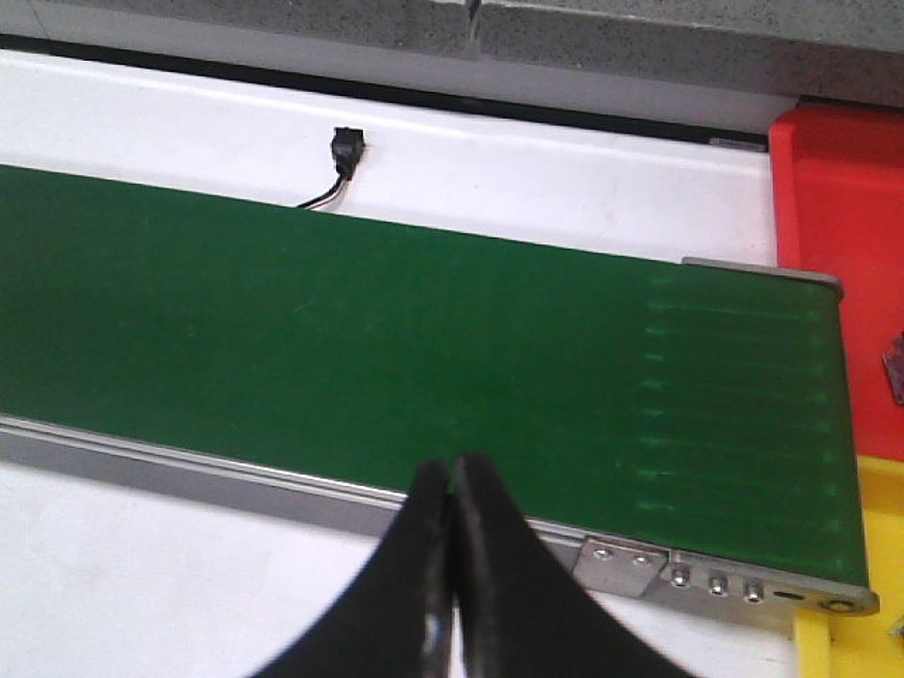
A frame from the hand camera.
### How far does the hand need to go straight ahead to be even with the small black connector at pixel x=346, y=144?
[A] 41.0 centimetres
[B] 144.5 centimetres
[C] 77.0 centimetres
[A]

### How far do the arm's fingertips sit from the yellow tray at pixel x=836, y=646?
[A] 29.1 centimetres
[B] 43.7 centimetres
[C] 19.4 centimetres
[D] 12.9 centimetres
[A]

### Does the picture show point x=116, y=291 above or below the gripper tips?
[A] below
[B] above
[B]

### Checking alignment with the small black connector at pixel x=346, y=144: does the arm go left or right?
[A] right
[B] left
[B]

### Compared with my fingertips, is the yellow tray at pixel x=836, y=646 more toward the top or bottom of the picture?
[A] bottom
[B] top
[A]

